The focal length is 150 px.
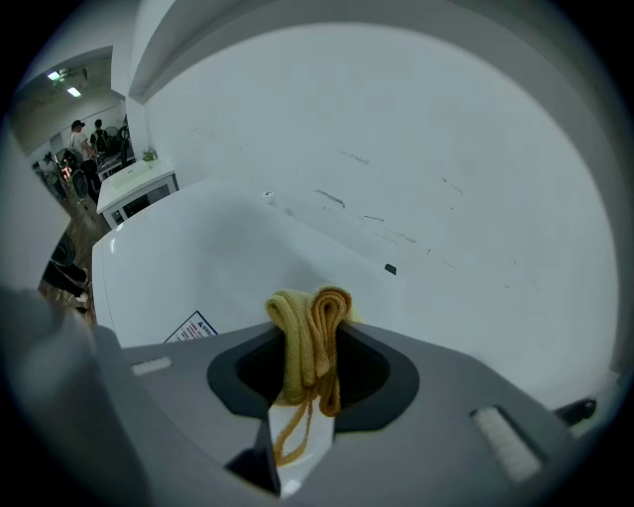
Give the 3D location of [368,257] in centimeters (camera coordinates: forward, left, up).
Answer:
(35.6, -12.6, -2.2)

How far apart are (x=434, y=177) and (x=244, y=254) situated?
1.021 feet

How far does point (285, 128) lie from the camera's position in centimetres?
27.5

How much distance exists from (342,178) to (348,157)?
0.043 metres

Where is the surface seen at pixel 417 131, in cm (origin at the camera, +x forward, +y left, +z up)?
(17.2, -15.9, 18.6)

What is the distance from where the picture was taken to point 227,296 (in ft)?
0.424

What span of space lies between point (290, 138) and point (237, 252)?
27.7cm

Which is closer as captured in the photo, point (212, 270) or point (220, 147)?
point (212, 270)

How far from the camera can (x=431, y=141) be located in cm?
16.9

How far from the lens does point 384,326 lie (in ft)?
0.456

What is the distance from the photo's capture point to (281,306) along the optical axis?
8.7 centimetres

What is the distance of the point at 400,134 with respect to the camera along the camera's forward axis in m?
0.188

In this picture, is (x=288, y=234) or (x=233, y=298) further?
(x=288, y=234)

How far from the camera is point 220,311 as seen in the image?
4.65 inches

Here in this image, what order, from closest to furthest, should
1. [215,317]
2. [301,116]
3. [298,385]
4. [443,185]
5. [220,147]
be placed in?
[298,385], [215,317], [443,185], [301,116], [220,147]

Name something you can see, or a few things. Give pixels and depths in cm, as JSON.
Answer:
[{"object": "folded yellow cloth", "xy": [308, 341], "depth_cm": 8.2}]

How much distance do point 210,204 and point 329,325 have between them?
261 mm

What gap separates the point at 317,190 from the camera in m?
0.328
